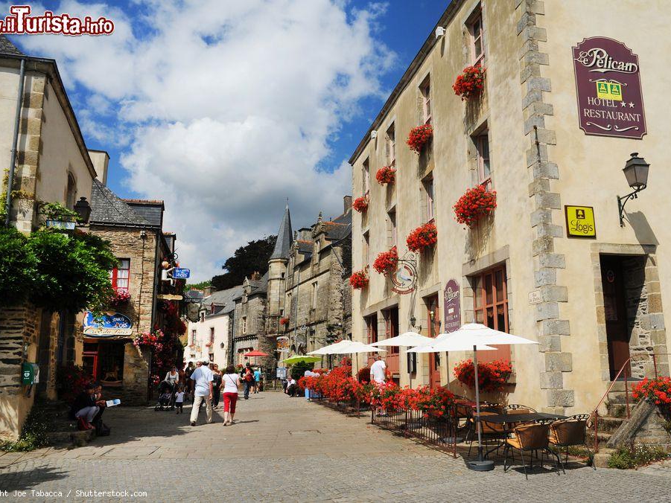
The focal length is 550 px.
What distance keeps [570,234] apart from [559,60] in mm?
3166

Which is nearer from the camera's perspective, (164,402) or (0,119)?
(0,119)

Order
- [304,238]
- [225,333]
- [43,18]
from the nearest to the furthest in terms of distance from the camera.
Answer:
[43,18], [304,238], [225,333]

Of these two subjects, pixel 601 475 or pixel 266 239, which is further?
pixel 266 239

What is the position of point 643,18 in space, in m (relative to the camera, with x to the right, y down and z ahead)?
(5.77, -4.36, 10.40)

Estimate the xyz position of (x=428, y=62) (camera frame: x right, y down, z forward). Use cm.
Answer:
(242, -491, 1444)

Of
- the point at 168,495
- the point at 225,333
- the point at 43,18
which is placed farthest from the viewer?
the point at 225,333

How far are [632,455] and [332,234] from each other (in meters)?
30.1

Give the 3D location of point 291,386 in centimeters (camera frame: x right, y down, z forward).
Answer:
(-202, 623, 2554)

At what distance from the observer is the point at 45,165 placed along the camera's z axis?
10825 millimetres

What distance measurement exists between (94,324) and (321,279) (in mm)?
18455

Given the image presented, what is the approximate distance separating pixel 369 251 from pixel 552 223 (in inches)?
389

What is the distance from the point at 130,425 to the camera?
43.3 ft

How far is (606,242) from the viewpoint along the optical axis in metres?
9.19

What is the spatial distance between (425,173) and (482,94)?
10.4ft

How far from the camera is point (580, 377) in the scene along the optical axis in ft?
28.0

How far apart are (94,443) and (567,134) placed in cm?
992

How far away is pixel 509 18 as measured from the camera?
34.0 ft

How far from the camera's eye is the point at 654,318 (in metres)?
9.11

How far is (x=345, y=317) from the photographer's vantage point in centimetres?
3024

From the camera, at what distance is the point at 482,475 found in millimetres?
6979

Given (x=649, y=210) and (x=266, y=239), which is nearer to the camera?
(x=649, y=210)

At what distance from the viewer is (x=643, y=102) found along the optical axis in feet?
32.8
